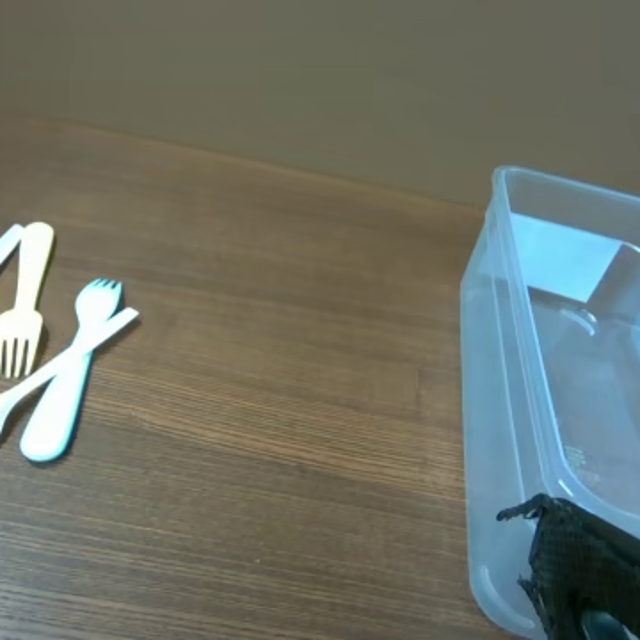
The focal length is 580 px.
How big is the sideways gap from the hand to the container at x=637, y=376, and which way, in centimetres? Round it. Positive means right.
27
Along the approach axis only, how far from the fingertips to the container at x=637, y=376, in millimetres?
281
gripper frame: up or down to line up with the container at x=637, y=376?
down
